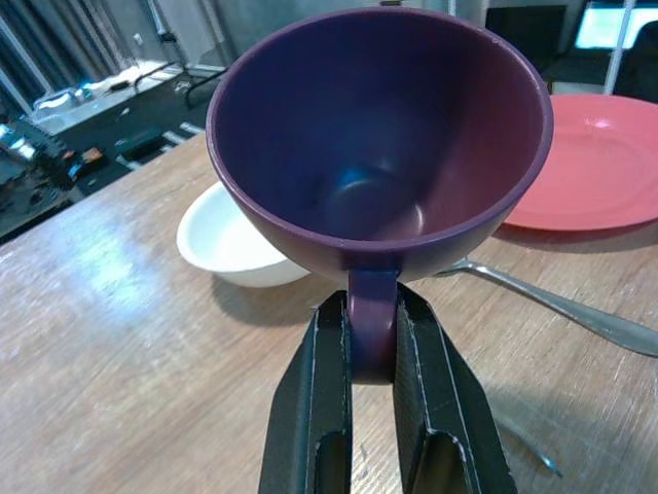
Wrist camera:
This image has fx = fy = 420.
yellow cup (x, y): not visible
empty cup position in the image: x=380, y=133
the surface at x=512, y=319 observed depth: 259 mm
the surface at x=485, y=257 depth (from camera): 303 mm
